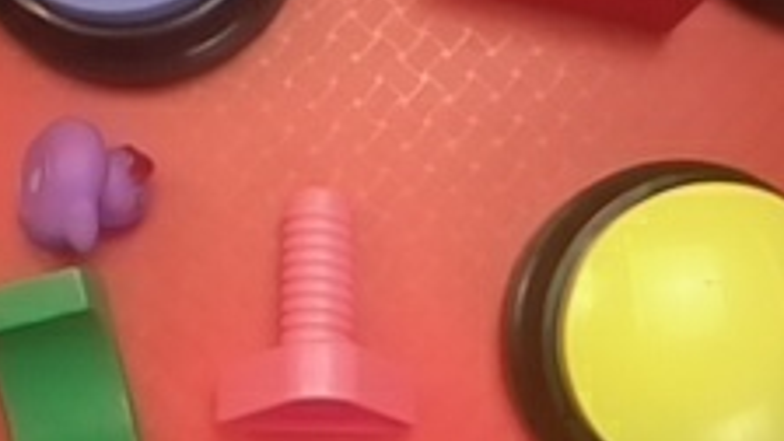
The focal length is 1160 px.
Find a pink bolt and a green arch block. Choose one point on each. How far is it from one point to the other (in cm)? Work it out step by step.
Pink bolt: at (313, 323), depth ≈ 27.6 cm
Green arch block: at (71, 404), depth ≈ 27.7 cm
Gap across the image ≈ 6.1 cm
Depth gap = 27.7 - 27.6 = 0.1 cm
Straight-line distance = √(gap across the image² + depth gap²) = √(6.1² + 0.1²) = 6.1 cm
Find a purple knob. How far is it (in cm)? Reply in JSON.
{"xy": [75, 187], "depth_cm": 27.3}
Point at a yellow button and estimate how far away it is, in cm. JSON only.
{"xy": [698, 337], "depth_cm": 26.0}
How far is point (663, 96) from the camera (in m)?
0.299
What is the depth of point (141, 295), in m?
0.295
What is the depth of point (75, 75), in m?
0.297
